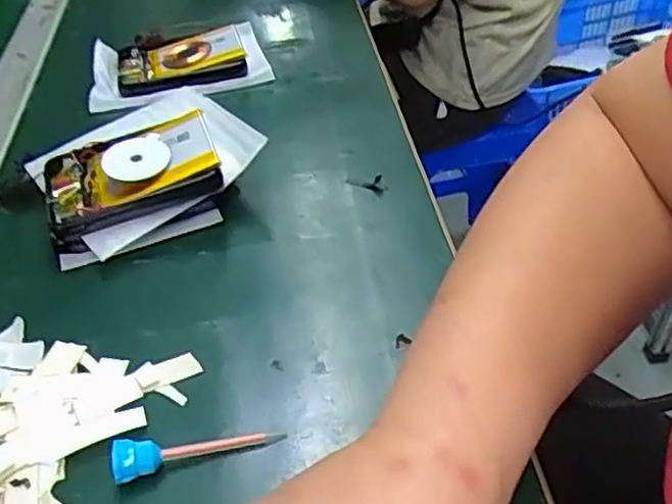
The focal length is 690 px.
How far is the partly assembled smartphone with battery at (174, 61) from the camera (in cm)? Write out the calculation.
Opposite edges: (118, 72), (244, 49)
Physical size ≈ 11.0 cm
Size in pixels = √((244 − 118)² + (72 − 49)²) = 128 px
Distance from the camera = focal length × physical size / size in pixels = 690 × 11.0 / 128 = 59.3 cm
